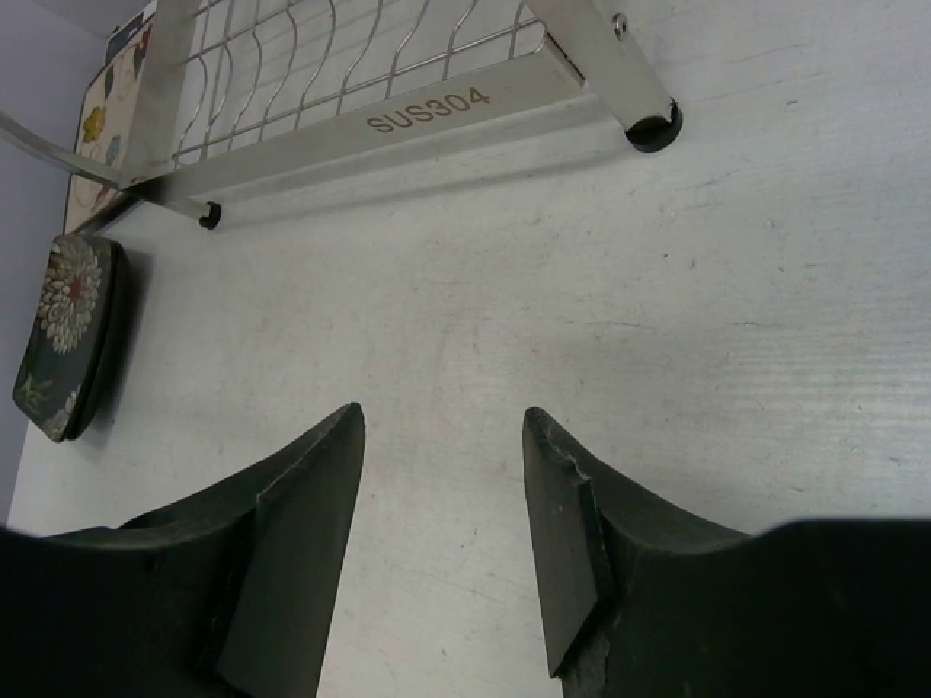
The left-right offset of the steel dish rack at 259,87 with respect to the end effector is 17 cm left.
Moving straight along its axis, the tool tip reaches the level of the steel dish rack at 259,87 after 38 cm.
